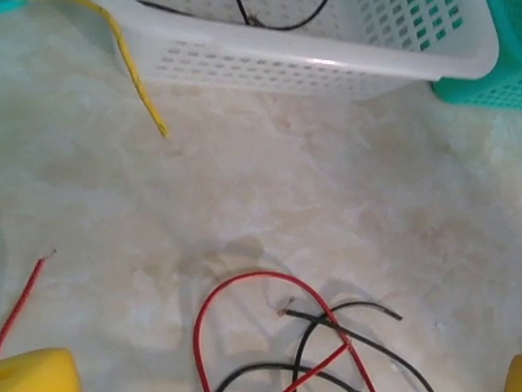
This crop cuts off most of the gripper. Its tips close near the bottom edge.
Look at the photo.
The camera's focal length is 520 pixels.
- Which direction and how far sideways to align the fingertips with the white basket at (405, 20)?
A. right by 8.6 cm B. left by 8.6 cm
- A. right by 8.6 cm
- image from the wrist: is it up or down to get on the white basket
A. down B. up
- B. up
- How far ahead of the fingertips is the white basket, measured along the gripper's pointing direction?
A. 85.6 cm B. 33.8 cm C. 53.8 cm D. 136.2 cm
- B. 33.8 cm
